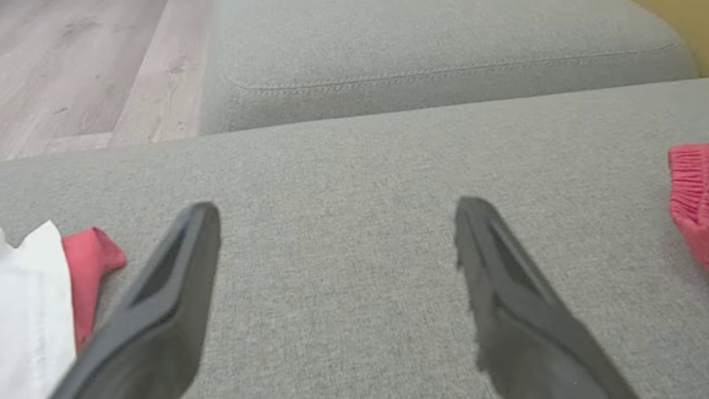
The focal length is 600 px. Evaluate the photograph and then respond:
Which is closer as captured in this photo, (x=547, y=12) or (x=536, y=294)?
(x=536, y=294)

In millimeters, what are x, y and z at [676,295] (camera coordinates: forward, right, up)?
(272, 143, -43)

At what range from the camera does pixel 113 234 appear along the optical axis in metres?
0.338

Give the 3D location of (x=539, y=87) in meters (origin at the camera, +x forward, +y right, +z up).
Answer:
(0.639, 0.197, 0.120)

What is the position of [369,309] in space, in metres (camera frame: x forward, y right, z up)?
(0.276, 0.006, -0.050)

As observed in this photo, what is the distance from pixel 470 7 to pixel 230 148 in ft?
1.312

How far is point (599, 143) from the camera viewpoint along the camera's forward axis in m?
0.390

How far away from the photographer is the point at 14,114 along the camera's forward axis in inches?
53.91

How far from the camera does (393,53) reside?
0.635 m

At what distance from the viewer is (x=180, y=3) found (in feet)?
6.853

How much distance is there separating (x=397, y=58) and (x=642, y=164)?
32.4cm

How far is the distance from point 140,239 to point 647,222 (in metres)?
0.271

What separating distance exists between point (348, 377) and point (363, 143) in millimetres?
204

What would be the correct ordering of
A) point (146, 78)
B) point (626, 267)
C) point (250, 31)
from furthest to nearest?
point (146, 78), point (250, 31), point (626, 267)

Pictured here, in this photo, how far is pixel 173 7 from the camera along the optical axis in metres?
2.038

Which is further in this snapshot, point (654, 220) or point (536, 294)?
point (654, 220)

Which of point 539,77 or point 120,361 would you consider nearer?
point 120,361

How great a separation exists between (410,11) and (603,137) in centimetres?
36.7

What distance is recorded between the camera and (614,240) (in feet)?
0.998

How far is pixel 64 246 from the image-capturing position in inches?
11.78

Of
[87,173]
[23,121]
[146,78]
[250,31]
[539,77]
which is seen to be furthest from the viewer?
[146,78]

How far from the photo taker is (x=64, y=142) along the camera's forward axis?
1.228 meters

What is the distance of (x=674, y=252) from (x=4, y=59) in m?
1.862
